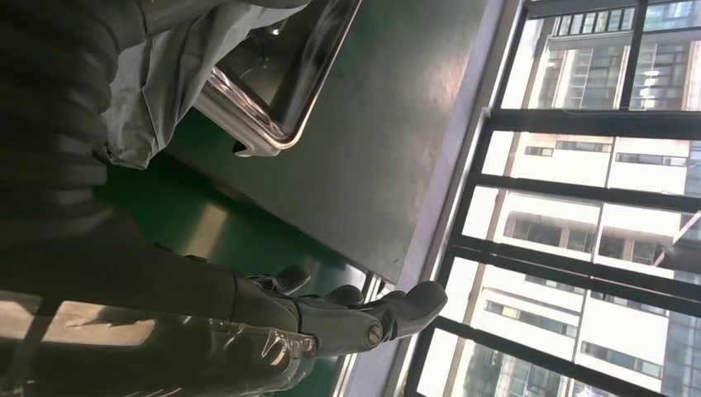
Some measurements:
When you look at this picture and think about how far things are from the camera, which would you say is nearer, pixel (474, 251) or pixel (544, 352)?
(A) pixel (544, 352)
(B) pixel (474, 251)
(A)
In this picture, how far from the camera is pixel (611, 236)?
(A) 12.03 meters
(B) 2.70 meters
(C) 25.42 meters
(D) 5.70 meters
(B)
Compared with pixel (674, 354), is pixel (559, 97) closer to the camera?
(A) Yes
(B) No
(B)
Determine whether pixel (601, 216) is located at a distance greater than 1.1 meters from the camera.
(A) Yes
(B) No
(A)
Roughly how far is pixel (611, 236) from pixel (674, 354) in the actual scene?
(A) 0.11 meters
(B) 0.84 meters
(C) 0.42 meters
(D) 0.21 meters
(B)
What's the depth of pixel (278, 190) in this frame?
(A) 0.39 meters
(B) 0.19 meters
(A)
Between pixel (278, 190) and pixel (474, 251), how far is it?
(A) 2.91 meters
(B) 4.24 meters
(A)
